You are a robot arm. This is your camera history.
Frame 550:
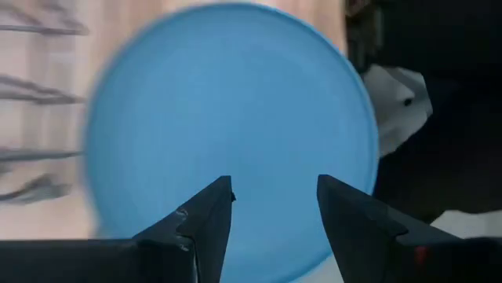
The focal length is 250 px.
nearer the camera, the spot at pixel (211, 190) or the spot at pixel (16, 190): the spot at pixel (211, 190)
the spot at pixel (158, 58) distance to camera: 23.0 cm
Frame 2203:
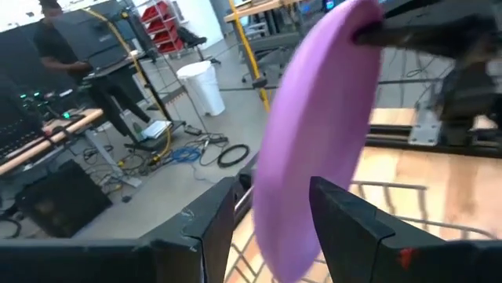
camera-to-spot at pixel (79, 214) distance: 215.9 cm
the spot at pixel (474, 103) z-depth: 46.6 cm
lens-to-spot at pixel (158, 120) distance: 320.0 cm
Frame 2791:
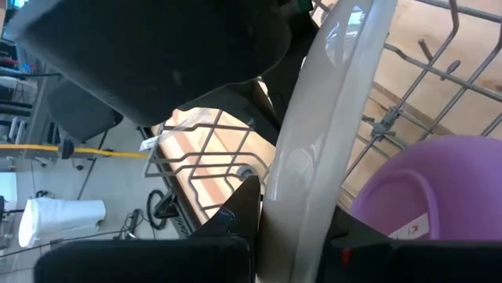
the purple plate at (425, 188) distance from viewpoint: 14.5 cm
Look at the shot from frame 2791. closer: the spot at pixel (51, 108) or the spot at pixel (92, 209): the spot at pixel (51, 108)
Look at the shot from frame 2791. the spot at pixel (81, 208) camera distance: 246.9 cm
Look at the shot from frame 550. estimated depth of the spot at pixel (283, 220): 23.8 cm
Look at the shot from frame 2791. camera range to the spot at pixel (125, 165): 241.9 cm
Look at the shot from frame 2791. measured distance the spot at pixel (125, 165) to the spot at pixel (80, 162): 121.5 cm
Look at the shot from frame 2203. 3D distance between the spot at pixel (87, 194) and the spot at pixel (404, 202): 245.4 cm
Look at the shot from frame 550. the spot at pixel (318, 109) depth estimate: 24.4 cm
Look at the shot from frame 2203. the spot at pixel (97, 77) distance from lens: 241.3 cm
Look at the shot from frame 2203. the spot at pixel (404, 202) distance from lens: 47.5 cm
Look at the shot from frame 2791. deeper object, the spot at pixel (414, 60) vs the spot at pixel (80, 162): the spot at pixel (80, 162)
